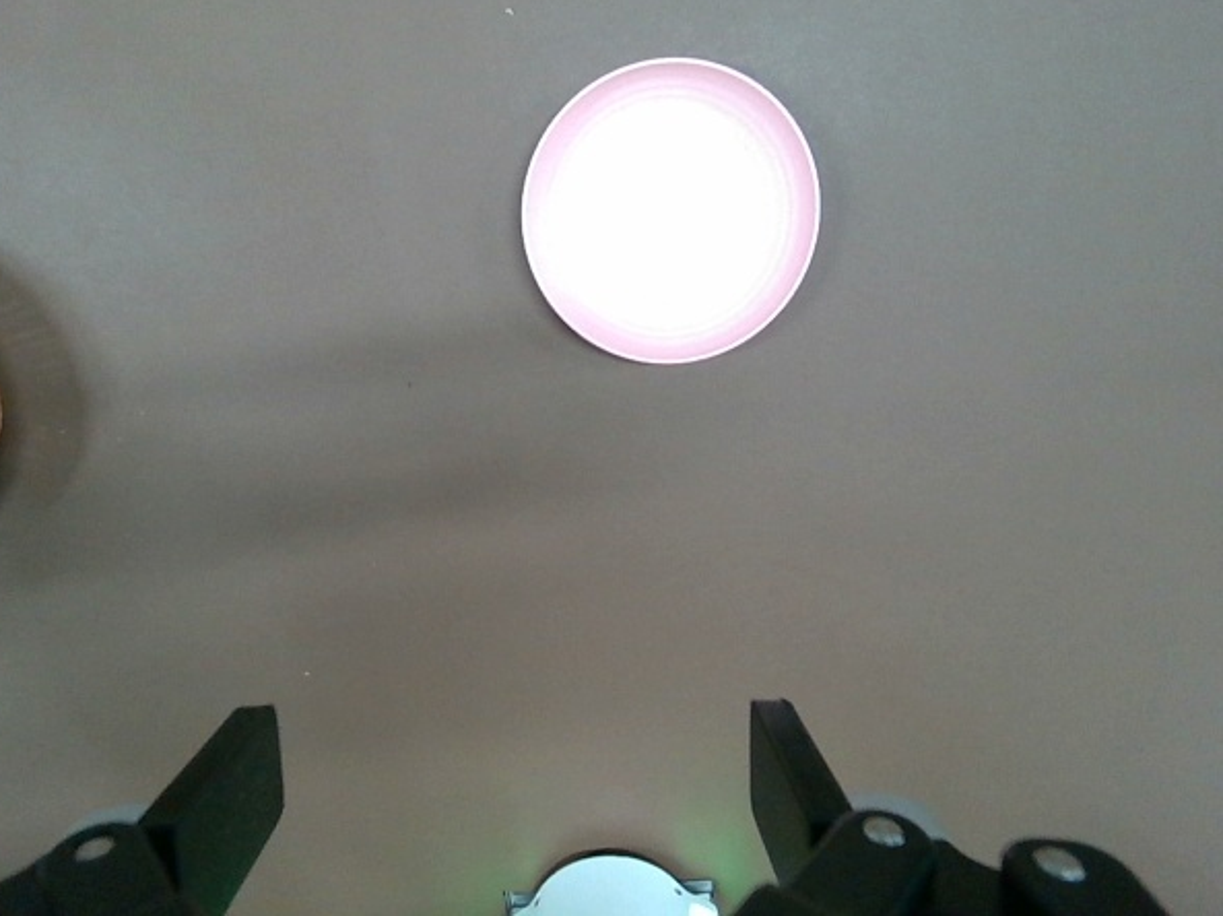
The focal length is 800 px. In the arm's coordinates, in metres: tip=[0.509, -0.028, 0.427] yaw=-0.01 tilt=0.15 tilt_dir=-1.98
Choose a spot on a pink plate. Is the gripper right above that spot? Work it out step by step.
Pink plate: at (671, 199)
Where the gripper would land: (582, 356)
Offset right in the picture ~ 0.060 m
Offset up in the picture ~ 0.109 m
Picture right, in the arm's axes = (cos(yaw), sin(yaw)) = (cos(-0.01), sin(-0.01)) = (1.000, -0.010)
Picture up, in the arm's axes = (-sin(yaw), cos(yaw)) = (0.010, 1.000)
Move = offset right * picture right + offset up * picture up = 0.060 * (1.000, -0.010) + 0.109 * (0.010, 1.000) = (0.061, 0.108) m
Target = tip + move = (0.509, -0.028) + (0.061, 0.108) = (0.570, 0.080) m
Distance to move = sqrt(0.061**2 + 0.108**2) = 0.124 m
Lined up (within 0.02 m)? 0.124 >= 0.02, so no
